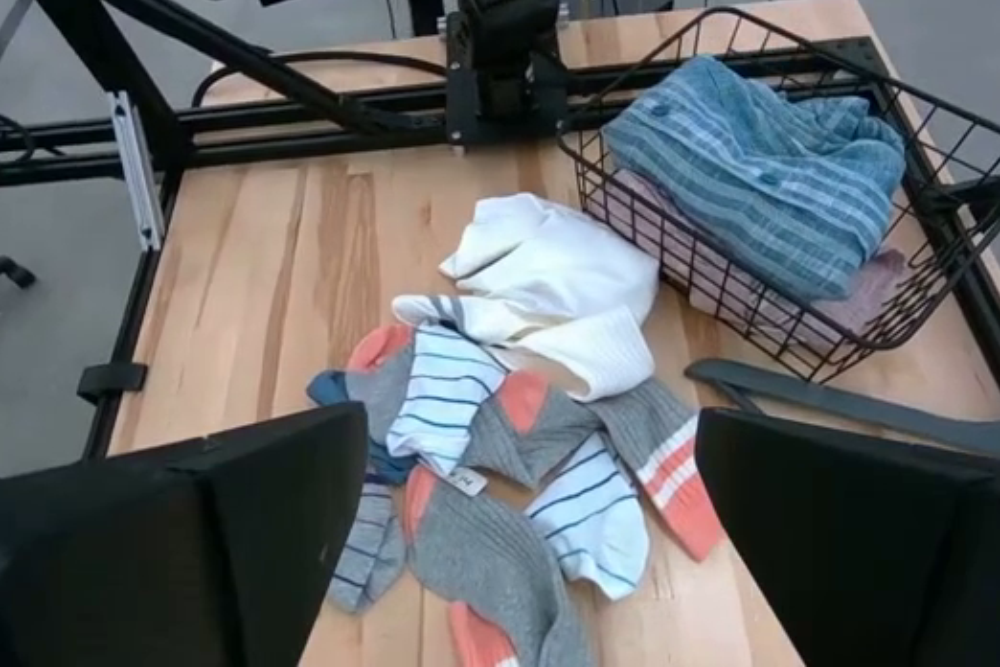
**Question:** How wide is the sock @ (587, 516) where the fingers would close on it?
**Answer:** approximately 69 mm

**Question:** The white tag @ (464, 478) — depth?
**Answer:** approximately 464 mm

